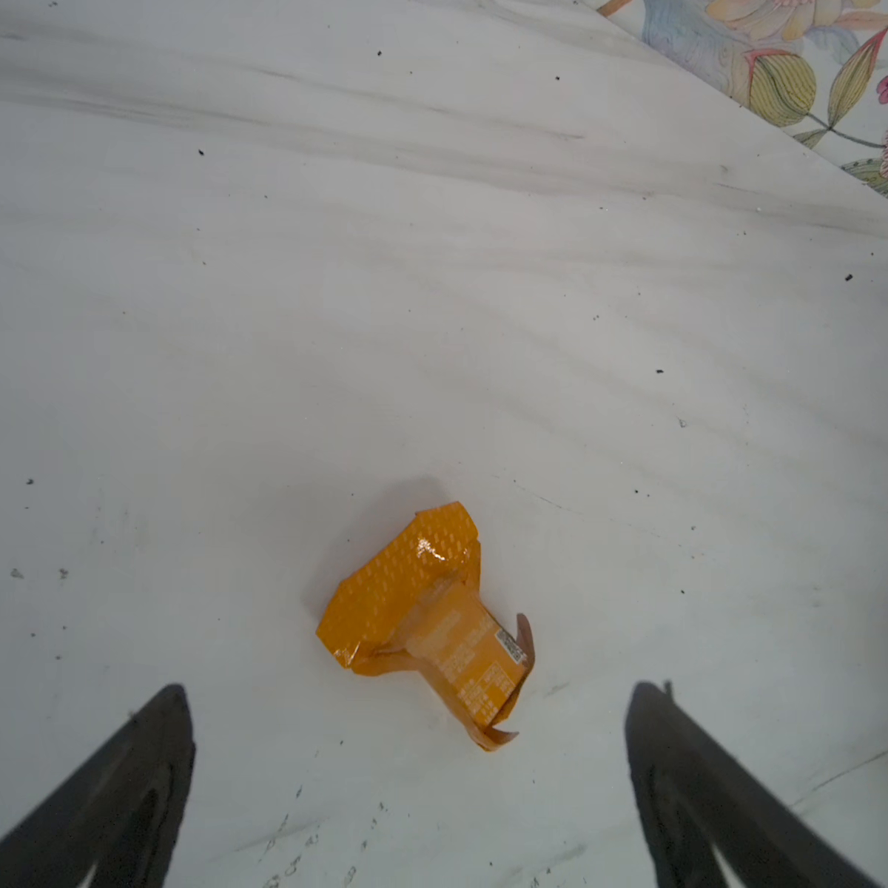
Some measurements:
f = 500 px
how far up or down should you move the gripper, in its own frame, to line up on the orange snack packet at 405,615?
down: 5.2 cm
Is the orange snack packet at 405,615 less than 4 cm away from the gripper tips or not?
nope
